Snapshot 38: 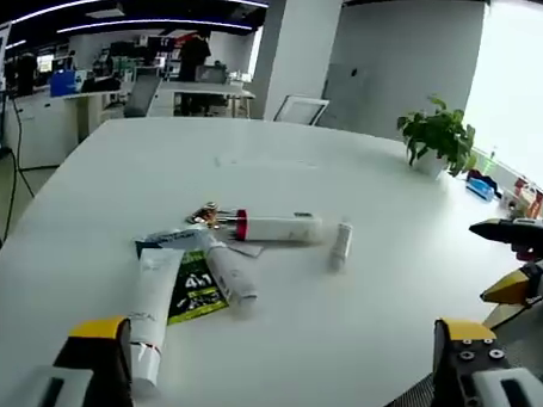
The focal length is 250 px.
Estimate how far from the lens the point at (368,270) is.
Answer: ~0.36 meters
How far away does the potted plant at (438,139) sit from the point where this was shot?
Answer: ~0.83 meters
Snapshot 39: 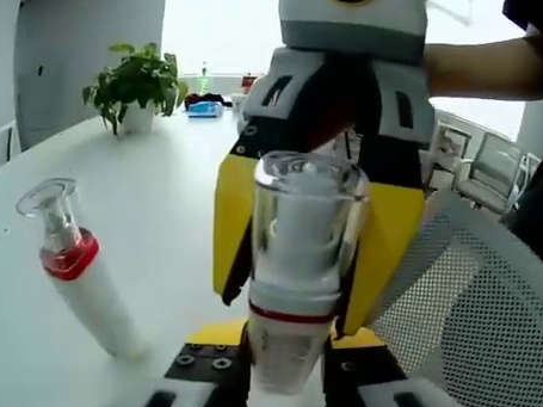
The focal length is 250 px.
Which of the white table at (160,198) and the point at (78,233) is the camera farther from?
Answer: The white table at (160,198)
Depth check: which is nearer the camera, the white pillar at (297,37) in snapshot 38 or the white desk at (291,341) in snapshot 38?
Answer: The white desk
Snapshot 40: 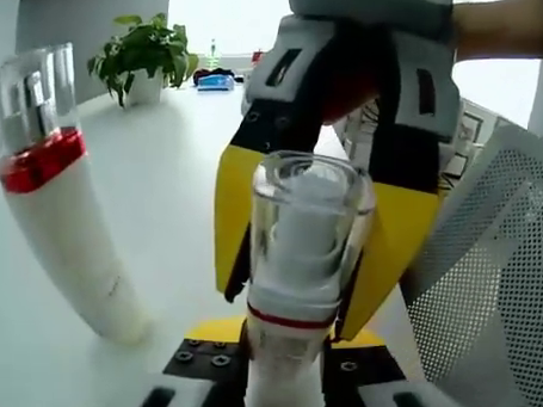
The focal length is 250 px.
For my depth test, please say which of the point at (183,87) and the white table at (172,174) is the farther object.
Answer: The point at (183,87)
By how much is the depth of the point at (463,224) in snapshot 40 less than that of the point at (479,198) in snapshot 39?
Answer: 1.32 meters
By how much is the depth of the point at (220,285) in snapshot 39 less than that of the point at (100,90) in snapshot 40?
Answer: 1.96 meters
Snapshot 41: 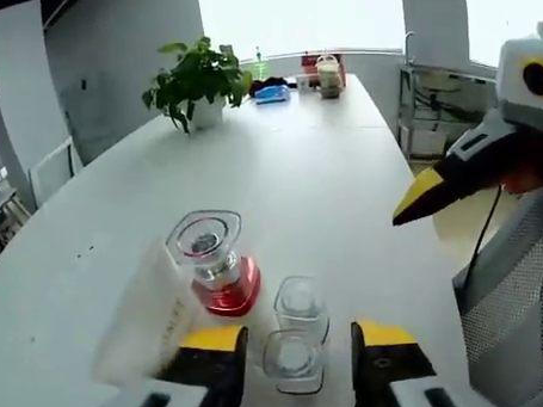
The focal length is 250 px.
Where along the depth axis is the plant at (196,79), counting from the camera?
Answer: ~0.71 meters
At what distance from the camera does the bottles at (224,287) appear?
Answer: ~0.13 meters
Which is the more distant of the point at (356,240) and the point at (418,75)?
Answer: The point at (418,75)
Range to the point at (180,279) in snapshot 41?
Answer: ~0.10 meters
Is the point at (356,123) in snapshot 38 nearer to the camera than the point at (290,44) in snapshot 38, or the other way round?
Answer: The point at (290,44) in snapshot 38
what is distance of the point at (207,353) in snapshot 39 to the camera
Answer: ~0.08 meters
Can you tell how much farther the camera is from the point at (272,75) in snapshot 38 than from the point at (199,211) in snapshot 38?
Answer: ~2.27 meters
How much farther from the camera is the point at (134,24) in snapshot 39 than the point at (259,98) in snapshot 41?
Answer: 0.67 meters
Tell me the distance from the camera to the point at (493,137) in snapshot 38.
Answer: ~1.64 meters
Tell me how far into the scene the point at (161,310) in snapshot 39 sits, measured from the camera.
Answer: ~0.23 meters
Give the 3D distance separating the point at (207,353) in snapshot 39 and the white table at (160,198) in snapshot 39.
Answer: ~0.38 meters
